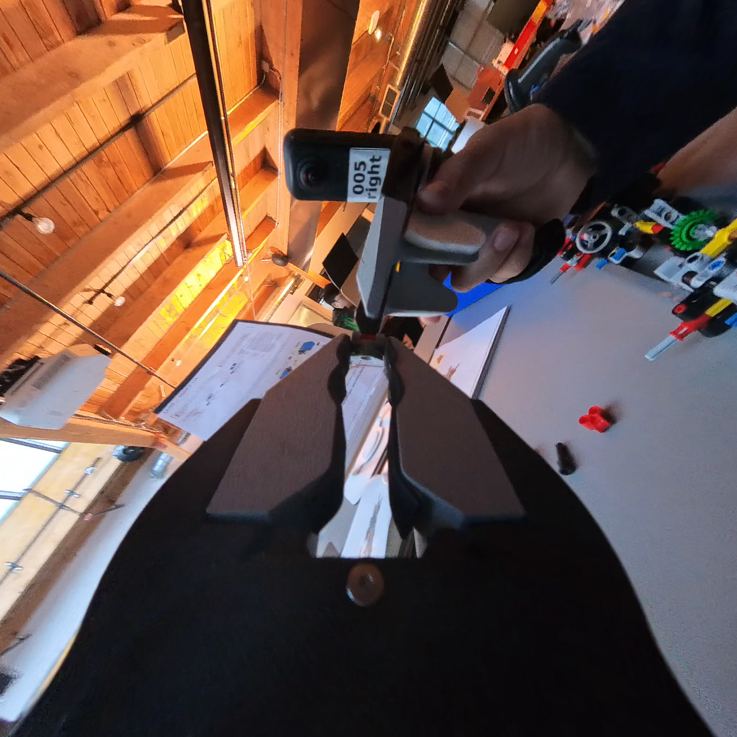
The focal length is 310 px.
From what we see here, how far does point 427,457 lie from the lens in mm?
76

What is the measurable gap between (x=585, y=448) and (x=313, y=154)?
0.27 m

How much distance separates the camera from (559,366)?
0.26 metres

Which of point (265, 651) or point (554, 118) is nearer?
point (265, 651)

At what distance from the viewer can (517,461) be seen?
75 mm

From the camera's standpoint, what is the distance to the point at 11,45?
6.182 ft

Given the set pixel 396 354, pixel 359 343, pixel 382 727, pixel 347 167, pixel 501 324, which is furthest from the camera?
pixel 501 324

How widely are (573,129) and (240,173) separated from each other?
225.47 inches

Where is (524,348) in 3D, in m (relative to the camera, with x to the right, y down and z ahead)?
(0.166, -0.021, 0.329)

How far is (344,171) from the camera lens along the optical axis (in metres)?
0.23

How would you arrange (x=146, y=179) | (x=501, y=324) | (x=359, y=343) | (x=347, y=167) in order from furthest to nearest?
(x=146, y=179)
(x=501, y=324)
(x=347, y=167)
(x=359, y=343)

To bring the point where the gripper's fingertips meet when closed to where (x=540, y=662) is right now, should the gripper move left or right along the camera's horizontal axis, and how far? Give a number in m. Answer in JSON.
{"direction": "right", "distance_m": 0.024}

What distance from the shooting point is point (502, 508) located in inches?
2.56

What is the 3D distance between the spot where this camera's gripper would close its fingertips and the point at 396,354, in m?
0.04

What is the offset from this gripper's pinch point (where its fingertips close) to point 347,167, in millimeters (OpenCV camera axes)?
(-15, -135, 78)

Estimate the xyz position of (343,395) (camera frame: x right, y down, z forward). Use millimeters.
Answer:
(-9, 10, 109)

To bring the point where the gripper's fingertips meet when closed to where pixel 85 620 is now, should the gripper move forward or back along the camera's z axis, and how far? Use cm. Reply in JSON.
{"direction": "back", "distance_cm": 10.2}

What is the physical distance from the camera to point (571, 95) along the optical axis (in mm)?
180

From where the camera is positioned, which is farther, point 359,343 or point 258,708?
point 359,343

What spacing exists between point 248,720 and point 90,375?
362.1 cm

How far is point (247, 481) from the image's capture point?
2.77 inches

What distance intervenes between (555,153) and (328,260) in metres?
1.89

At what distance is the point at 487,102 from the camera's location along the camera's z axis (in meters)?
3.06

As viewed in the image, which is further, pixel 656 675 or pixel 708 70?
pixel 708 70

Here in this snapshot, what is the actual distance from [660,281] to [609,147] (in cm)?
9.1

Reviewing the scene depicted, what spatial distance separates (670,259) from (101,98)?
3848 mm

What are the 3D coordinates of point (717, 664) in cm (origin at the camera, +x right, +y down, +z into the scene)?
(12.0, 10.2, 10.6)
